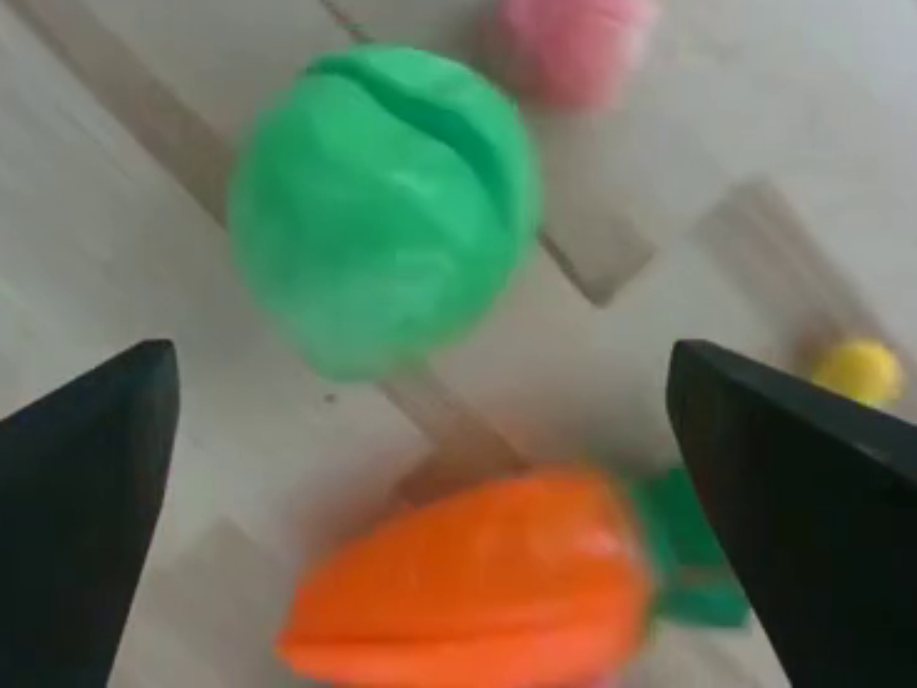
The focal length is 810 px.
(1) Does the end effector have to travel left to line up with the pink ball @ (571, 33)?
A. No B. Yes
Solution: A
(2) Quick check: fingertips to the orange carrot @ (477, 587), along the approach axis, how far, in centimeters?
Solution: 1.5 centimeters
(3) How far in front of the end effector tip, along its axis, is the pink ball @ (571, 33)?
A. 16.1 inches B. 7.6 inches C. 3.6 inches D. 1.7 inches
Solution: D
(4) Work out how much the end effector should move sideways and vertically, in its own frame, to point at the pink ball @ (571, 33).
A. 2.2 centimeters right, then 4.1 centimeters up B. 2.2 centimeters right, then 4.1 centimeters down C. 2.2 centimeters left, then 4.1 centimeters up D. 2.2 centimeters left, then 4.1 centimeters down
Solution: A
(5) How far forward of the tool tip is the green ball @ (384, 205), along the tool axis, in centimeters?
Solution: 1.2 centimeters
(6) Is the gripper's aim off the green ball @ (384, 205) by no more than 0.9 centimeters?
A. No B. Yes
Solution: A
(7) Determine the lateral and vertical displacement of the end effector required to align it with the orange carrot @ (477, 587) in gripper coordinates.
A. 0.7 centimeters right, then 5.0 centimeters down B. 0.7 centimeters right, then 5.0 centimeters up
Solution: A
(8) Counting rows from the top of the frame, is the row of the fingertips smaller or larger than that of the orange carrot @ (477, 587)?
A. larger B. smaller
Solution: B
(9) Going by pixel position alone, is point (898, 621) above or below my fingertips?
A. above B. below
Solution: B
